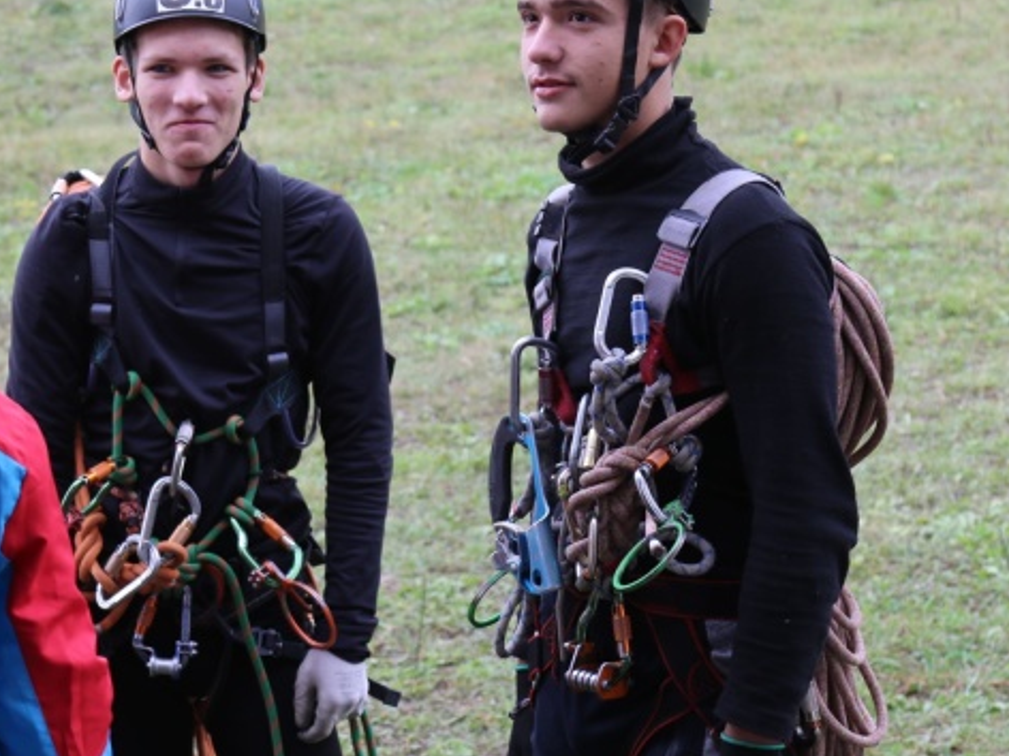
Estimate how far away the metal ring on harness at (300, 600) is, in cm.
365.0
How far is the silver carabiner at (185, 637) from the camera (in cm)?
358.6
